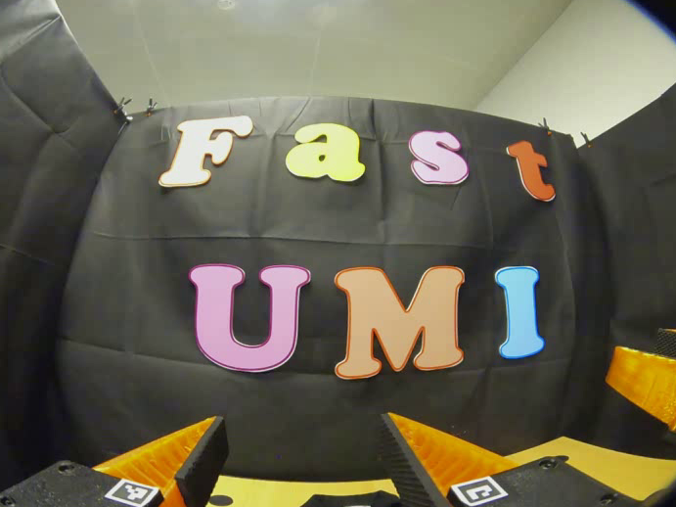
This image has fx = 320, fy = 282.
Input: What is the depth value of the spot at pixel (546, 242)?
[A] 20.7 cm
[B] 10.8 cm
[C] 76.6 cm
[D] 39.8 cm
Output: C
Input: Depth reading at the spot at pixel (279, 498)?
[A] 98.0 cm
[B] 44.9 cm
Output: B
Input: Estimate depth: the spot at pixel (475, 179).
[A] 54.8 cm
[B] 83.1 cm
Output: B
